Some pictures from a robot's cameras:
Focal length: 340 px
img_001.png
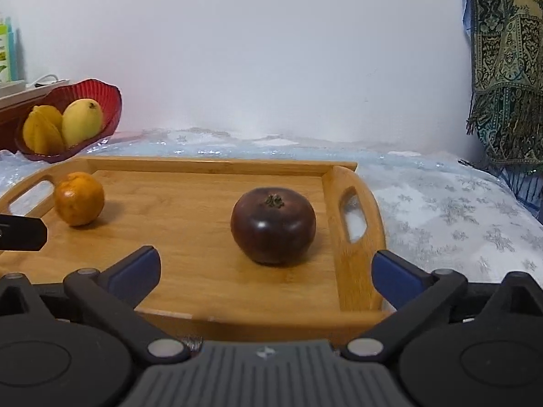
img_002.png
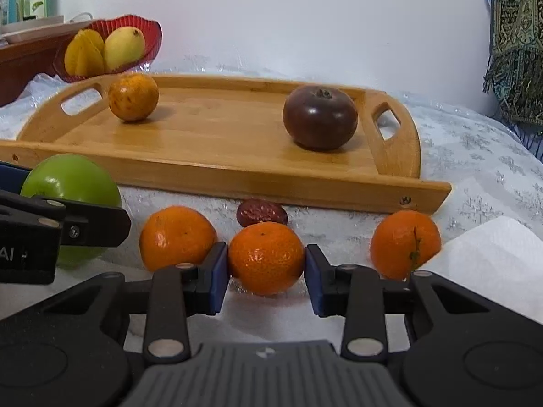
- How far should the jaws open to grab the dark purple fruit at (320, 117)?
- I'd say 64mm.
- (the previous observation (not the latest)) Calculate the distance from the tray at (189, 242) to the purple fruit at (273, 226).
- Roughly 85mm.
